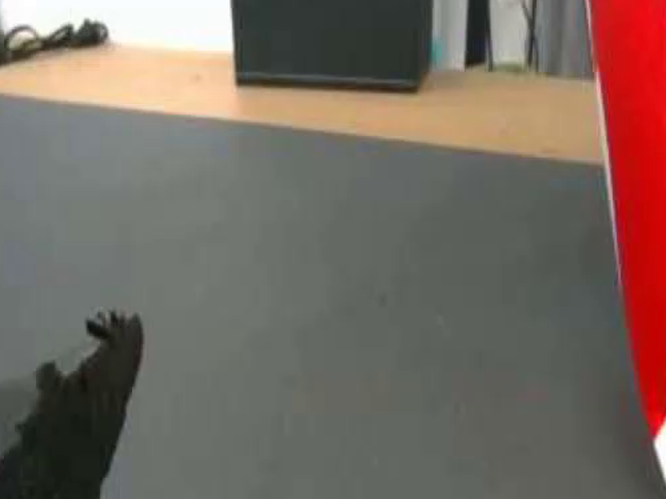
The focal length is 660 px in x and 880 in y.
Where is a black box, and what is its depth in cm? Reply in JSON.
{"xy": [327, 20], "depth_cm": 68.3}
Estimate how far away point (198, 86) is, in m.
0.73
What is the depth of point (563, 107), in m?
0.67
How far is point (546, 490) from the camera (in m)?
0.26
